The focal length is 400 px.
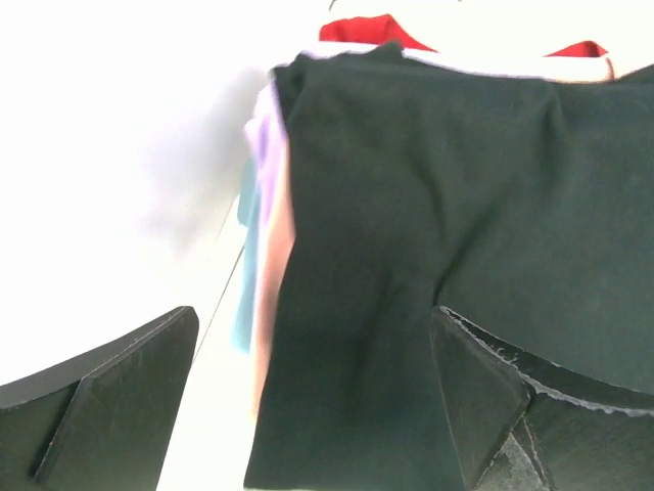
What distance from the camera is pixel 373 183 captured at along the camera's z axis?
0.186 metres

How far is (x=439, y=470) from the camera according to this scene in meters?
0.191

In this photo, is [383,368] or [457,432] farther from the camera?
[383,368]

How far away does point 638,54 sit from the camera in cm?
27.3

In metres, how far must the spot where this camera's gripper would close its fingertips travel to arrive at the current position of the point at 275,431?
0.069

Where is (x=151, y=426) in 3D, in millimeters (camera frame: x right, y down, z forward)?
(-50, 49, 109)

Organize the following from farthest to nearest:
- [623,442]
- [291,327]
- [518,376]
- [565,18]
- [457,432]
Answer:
[565,18]
[291,327]
[457,432]
[518,376]
[623,442]

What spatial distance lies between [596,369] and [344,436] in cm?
13.2

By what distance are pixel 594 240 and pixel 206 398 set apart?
29.0cm

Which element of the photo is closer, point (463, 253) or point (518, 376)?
point (518, 376)

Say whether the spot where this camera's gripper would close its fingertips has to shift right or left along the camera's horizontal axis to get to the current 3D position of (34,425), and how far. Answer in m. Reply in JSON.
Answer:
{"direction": "left", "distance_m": 0.042}

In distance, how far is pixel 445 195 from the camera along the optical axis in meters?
0.190

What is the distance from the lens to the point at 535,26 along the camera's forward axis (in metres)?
0.281

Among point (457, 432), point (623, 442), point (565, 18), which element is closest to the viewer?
point (623, 442)

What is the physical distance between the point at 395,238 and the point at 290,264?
51 mm

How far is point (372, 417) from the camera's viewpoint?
191mm

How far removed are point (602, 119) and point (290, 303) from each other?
0.180 metres

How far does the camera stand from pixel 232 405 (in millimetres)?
317

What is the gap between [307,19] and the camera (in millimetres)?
302

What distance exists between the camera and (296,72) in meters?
0.191

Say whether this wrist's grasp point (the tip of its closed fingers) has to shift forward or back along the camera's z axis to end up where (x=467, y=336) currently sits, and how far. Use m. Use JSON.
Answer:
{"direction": "back", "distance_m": 0.039}

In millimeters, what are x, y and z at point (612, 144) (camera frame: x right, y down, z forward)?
(139, -52, 197)

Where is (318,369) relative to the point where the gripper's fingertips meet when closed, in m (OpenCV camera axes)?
(0.001, 0.032, 0.037)

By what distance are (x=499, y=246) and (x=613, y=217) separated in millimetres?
60

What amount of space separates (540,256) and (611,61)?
0.167 metres

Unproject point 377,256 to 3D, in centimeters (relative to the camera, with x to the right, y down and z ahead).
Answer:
(2.1, 0.4, 18.9)
